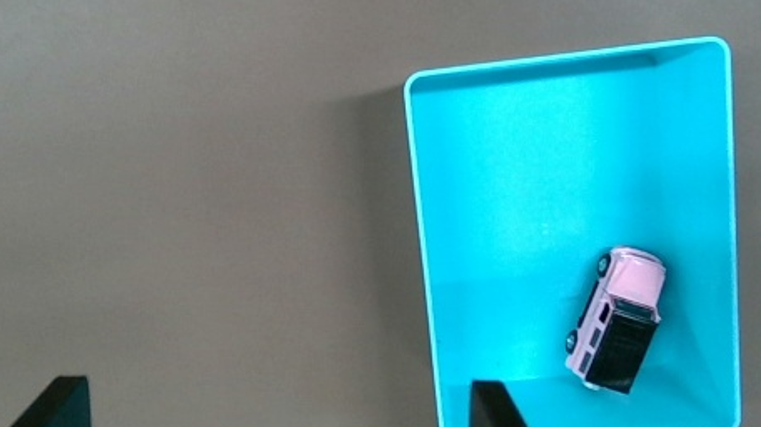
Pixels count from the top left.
What's the camera depth reading for the teal bin at pixel (561, 157)?

About 59.1 cm

What's the depth of the toy at pixel (609, 344) in this frame?

About 56.0 cm

how far is it the teal bin at pixel (561, 157) to the toy at pixel (609, 344)

About 16.9 cm

